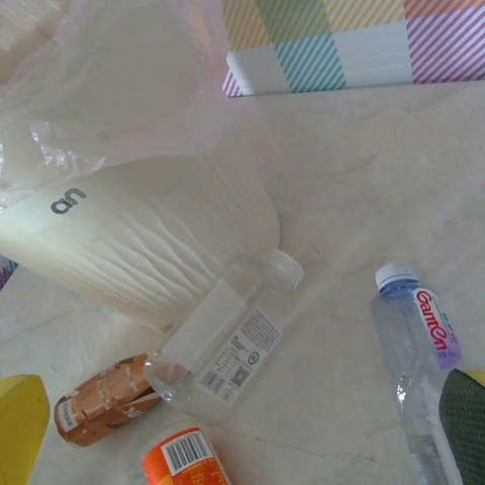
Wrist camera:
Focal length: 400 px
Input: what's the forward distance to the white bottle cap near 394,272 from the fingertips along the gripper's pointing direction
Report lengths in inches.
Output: That'd be 8.6 inches.
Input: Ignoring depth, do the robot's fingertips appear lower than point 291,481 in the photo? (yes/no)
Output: No.
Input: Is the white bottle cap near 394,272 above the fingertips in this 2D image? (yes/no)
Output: Yes.
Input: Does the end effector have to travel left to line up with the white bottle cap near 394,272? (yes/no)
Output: no
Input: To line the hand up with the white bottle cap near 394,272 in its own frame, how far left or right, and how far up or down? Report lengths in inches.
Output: It's 5.0 inches to the right and 3.7 inches down in the gripper's frame.
